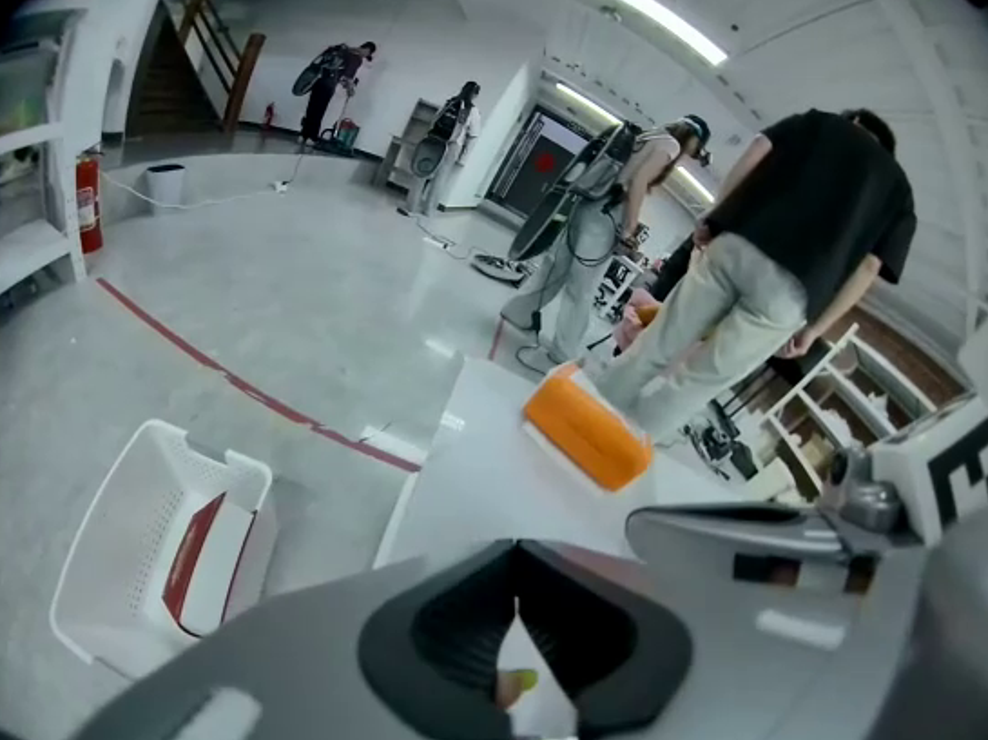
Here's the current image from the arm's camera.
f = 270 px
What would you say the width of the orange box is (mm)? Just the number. 81
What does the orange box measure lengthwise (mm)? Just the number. 153
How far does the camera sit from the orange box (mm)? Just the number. 300
